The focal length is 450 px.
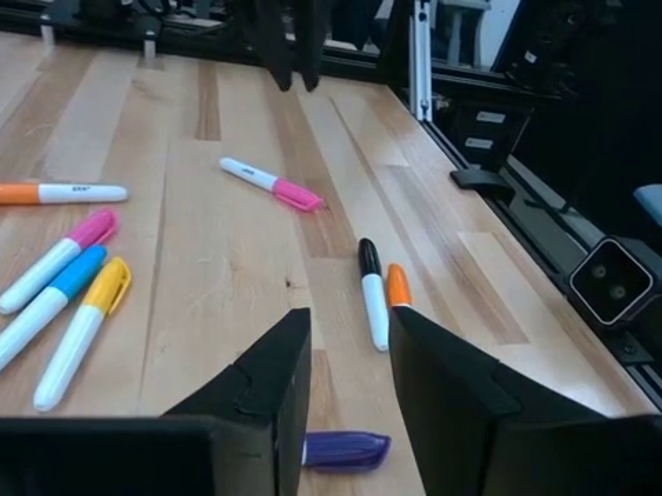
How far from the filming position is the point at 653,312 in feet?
0.893

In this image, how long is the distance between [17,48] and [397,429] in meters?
0.519

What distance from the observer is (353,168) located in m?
0.404

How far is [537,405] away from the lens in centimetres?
6.2

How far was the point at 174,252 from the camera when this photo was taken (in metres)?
0.265

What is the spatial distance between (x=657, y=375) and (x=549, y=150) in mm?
2538

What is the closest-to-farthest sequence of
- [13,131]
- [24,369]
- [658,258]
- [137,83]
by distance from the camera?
1. [24,369]
2. [658,258]
3. [13,131]
4. [137,83]

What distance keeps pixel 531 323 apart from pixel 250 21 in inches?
10.00

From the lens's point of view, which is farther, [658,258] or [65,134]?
[65,134]

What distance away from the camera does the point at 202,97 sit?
454 mm

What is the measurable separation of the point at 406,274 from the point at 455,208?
130mm

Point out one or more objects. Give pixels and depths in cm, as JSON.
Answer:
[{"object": "purple marker", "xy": [344, 451], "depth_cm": 18.2}]

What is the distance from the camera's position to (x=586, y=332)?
0.296 metres

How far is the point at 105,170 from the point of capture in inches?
12.41

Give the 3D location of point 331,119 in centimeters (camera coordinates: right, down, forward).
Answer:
(0.0, -13.9, 48.3)

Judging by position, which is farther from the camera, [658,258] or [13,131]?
[13,131]

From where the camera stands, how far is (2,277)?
22.1 cm

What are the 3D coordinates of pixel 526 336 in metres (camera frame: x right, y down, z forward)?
(0.120, 0.055, 0.278)
